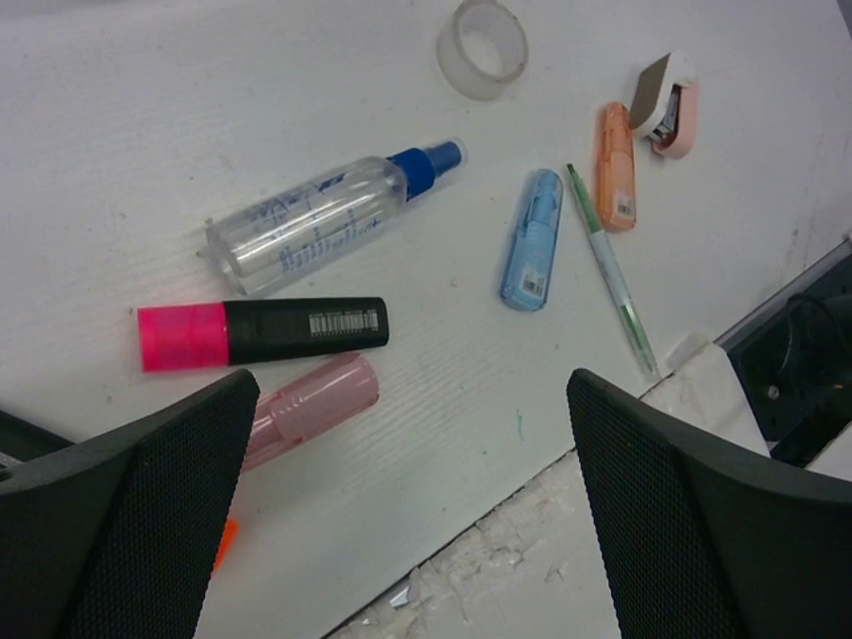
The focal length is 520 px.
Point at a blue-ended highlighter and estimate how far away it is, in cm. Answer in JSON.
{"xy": [525, 286], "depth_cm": 27.9}
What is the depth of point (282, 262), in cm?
21.6
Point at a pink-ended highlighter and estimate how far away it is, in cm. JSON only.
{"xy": [341, 389], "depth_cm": 23.0}
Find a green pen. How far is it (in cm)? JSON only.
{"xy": [599, 240], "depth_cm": 31.8}
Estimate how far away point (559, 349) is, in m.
0.301
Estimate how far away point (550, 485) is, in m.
0.283
